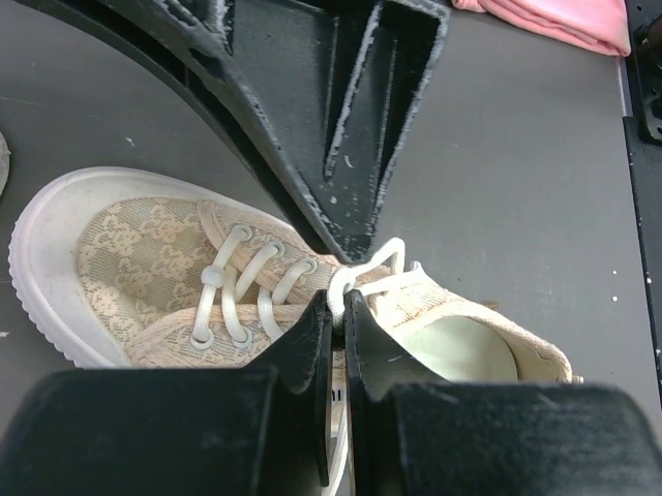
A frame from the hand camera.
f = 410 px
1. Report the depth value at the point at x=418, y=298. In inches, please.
It's roughly 6.5 inches from the lens.
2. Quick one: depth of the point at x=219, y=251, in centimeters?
I'd say 16.4 centimeters.
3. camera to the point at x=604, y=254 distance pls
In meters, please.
I'd say 0.306 meters.
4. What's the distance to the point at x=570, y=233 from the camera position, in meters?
Maybe 0.302 meters.
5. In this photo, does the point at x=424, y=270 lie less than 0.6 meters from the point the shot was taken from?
yep
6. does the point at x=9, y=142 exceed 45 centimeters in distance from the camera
nope
